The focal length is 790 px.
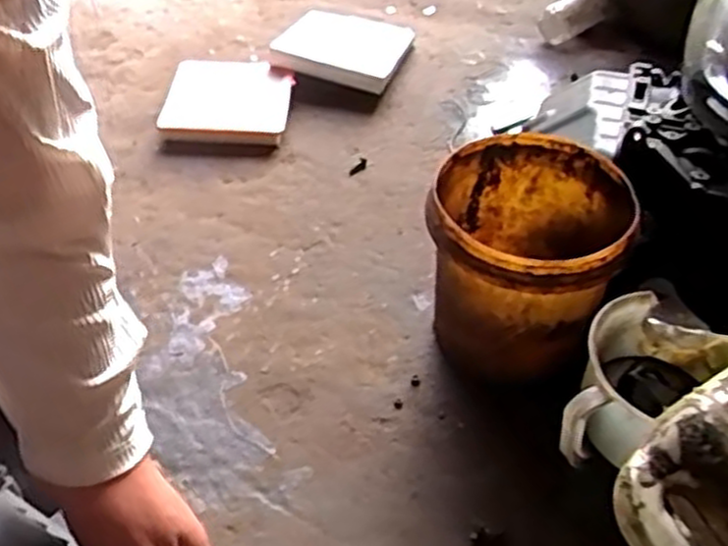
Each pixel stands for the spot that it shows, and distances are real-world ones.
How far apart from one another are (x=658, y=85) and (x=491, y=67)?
528mm

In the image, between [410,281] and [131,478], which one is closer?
[131,478]

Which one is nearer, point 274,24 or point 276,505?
point 276,505

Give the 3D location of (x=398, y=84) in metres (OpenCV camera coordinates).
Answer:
(0.075, -0.411, 1.698)

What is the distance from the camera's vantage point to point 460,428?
107.4 cm

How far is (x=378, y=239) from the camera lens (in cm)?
135.0

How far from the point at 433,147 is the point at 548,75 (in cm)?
43.3

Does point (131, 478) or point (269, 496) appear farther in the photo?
point (269, 496)

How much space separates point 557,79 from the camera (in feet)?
5.853

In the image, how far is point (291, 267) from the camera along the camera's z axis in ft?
4.295

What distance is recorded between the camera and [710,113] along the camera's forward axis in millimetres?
1157

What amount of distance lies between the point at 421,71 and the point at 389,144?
294 mm

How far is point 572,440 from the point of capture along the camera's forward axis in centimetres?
84.3

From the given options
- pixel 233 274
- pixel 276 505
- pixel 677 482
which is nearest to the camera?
pixel 677 482

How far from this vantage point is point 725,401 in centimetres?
53.6

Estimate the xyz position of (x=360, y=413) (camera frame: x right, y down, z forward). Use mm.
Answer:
(-5, 194, 1104)

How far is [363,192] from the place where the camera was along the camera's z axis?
1.450 meters

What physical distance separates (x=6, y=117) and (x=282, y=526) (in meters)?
0.749

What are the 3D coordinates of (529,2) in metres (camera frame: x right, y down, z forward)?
(0.442, -0.724, 2.068)

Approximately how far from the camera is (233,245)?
132.1cm

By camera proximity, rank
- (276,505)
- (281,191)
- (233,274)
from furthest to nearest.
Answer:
1. (281,191)
2. (233,274)
3. (276,505)

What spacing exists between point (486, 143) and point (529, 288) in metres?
0.265

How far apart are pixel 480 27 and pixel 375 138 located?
1.973 feet
